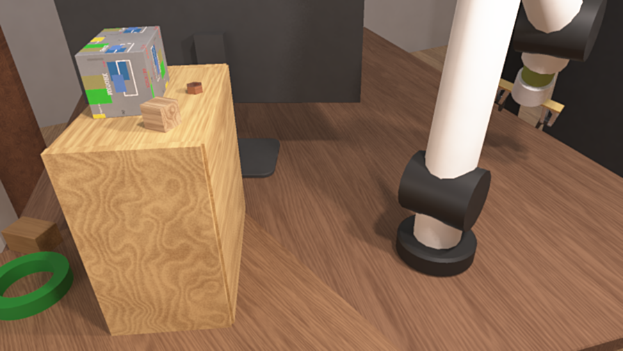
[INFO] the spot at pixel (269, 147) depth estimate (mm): 1000
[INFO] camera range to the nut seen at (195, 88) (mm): 560
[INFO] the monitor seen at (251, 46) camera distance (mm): 841
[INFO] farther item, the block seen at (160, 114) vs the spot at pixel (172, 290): spot at pixel (172, 290)
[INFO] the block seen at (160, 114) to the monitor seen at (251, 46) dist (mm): 429
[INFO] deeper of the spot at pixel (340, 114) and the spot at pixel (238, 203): spot at pixel (340, 114)
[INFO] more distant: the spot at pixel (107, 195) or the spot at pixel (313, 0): spot at pixel (313, 0)
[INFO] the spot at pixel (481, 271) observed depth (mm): 660
